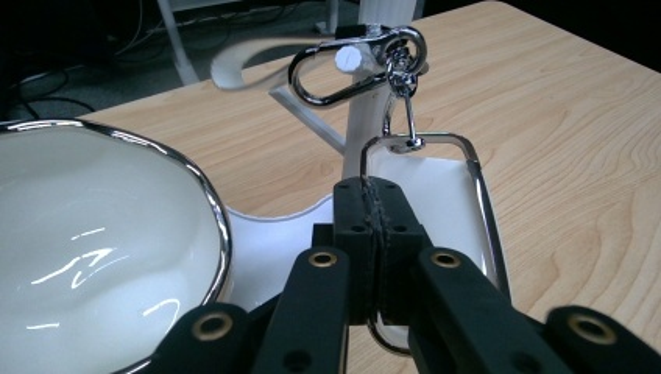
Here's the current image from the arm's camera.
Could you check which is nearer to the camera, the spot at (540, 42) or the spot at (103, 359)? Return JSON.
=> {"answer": "spot at (103, 359)"}
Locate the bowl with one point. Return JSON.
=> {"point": [94, 234]}
